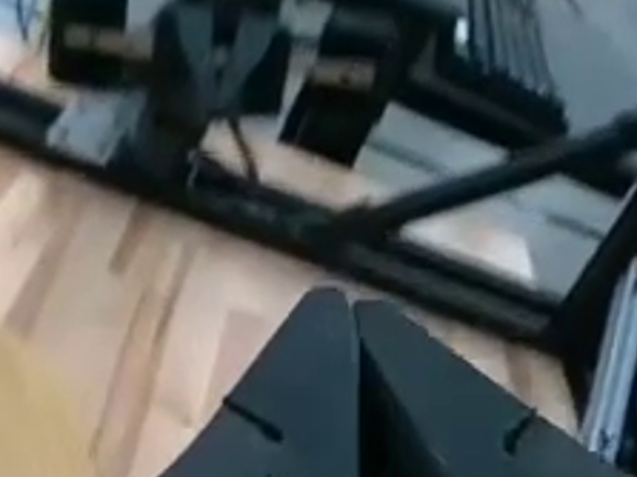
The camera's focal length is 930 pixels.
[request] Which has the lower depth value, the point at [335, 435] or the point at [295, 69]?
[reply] the point at [335, 435]
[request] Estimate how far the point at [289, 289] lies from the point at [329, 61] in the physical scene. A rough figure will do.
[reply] about 226 millimeters
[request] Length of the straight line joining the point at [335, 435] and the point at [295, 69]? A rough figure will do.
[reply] about 454 millimeters
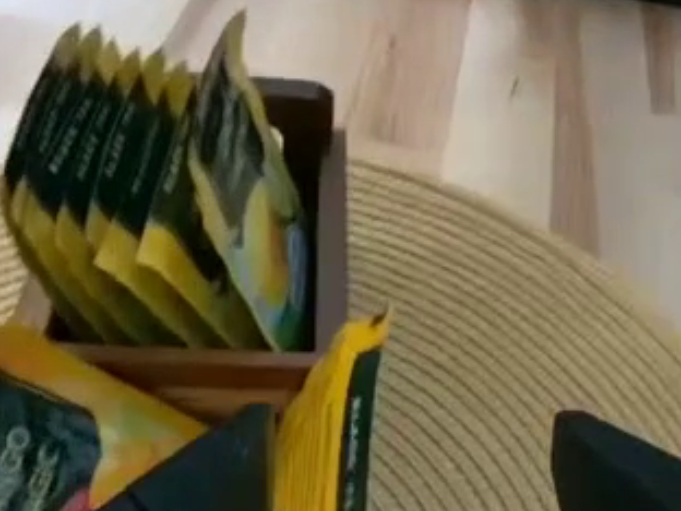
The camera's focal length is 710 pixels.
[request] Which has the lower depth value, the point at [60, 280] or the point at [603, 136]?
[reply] the point at [60, 280]
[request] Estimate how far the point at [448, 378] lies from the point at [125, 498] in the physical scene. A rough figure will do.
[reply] about 159 millimeters
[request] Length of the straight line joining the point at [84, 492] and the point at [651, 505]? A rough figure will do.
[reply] about 103 millimeters
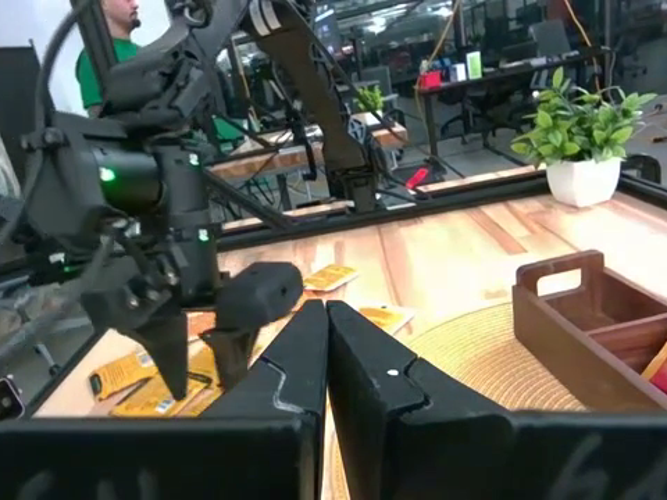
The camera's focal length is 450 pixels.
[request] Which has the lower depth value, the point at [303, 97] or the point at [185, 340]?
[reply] the point at [185, 340]
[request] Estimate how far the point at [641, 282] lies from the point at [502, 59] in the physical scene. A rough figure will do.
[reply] about 4228 millimeters
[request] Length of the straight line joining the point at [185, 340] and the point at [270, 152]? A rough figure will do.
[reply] about 1482 millimeters
